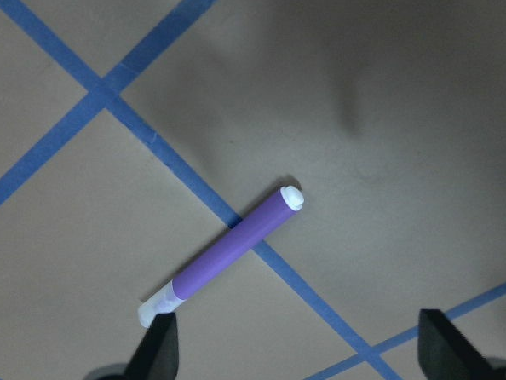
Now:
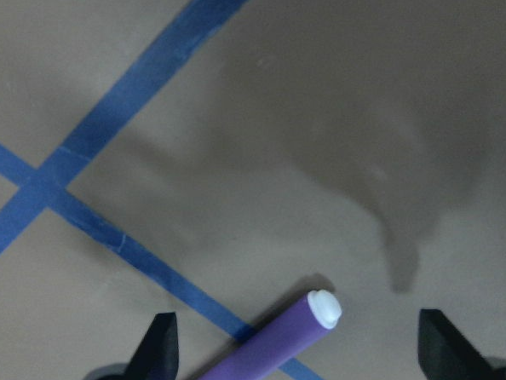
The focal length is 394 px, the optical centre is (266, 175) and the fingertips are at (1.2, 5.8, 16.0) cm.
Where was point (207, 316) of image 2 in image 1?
[207, 204]
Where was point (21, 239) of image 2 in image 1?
[83, 132]
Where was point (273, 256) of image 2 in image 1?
[257, 157]
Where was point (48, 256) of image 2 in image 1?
[100, 148]
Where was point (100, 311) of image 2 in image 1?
[128, 196]
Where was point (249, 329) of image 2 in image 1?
[237, 218]
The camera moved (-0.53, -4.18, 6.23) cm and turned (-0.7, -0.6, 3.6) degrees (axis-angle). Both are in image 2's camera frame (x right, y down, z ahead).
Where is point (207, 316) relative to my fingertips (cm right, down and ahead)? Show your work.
Match in image 1: (207, 204)
Lens distortion: small
With the camera's turn undone = (207, 204) rotated by (0.7, 0.6, -3.6) degrees = (213, 203)
Disparity in y = 203 - 316 = -113 px
Pixels from centre = 203 - 175 = 28 px
Depth = (focal length * move down - pixels from centre * move ahead) / disparity = (394 * (-4.18) - 28 * 6.23) / (-113) = (-1646.92 - 174.44) / (-113) = -1821.36 / (-113) = 16.1 cm
Right of the camera = (x - centre x) * depth / focal length = (207 - 266) * 16.1 / 394 = -2.4 cm
Down from the camera = (y - centre y) * depth / focal length = (316 - 175) * 16.1 / 394 = 5.8 cm
From the fingertips = (right, down, depth) - fingertips = (-2.4, 5.8, 16.1) - (1.2, 5.8, 16.0) = (-3.6, 0.0, 0.1) cm
Between the fingers? maybe
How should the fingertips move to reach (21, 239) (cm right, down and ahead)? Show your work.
Match in image 1: (83, 132)
Lens distortion: small
With the camera's turn undone = (83, 132) rotated by (0.7, 0.6, -3.6) degrees = (85, 139)
Disparity in y = 139 - 239 = -100 px
Pixels from centre = 139 - 175 = -36 px
Depth = (focal length * move down - pixels from centre * move ahead) / disparity = (394 * (-4.18) - (-36) * 6.23) / (-100) = (-1646.92 - (-224.28)) / (-100) = -1422.64 / (-100) = 14.2 cm
Right of the camera = (x - centre x) * depth / focal length = (21 - 266) * 14.2 / 394 = -8.8 cm
Down from the camera = (y - centre y) * depth / focal length = (239 - 175) * 14.2 / 394 = 2.3 cm
From the fingertips = (right, down, depth) - fingertips = (-8.8, 2.3, 14.2) - (1.2, 5.8, 16.0) = (-10.0, -3.5, -1.8) cm
Between the fingers? no
